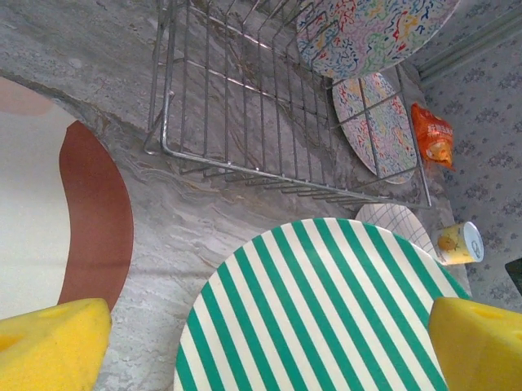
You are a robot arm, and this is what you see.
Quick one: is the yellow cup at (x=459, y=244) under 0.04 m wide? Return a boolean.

false

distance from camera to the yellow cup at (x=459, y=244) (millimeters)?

571 mm

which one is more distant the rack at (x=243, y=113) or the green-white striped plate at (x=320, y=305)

the rack

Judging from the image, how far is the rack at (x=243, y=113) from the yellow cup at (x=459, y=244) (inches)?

17.9 in

